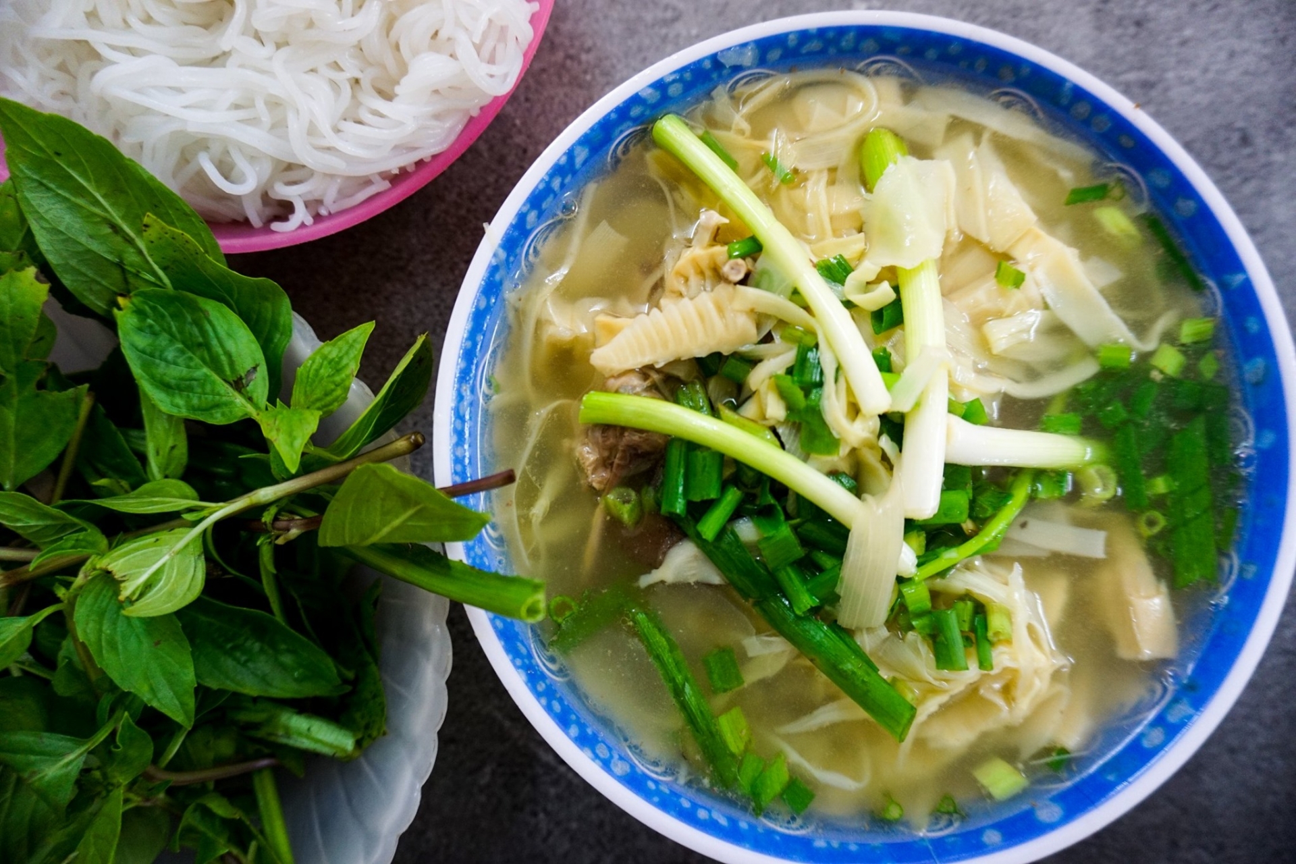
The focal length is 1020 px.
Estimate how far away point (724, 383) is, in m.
0.285
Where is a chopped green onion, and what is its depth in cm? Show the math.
Location: (686, 694)
Edge pixels: (639, 607), (732, 785)
Size in the image = √((732 - 639)² + (785 - 607)²) = 201 px
Real size ≈ 5.6 cm
Depth = focal length × real size / size in the image = 1020 × 5.6 / 201 = 28.4 cm
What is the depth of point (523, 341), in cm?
29.5
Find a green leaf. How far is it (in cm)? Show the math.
Location: (225, 290)
Edge pixels: (144, 222), (287, 342)
Size in the image = √((287 - 144)² + (342 - 222)²) = 187 px
Real size ≈ 4.3 cm
Depth = focal length × real size / size in the image = 1020 × 4.3 / 187 = 23.5 cm
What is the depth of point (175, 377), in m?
0.226
